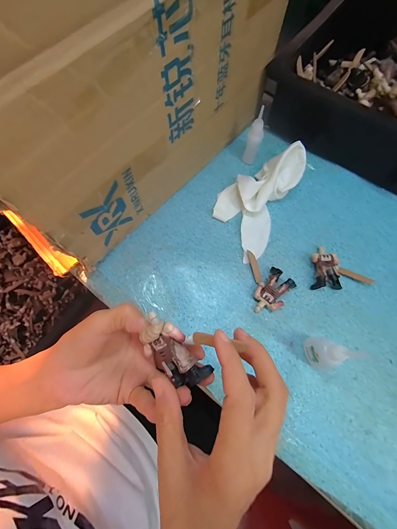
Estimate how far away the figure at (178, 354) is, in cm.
18.2
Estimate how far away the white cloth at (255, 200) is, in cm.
35.2
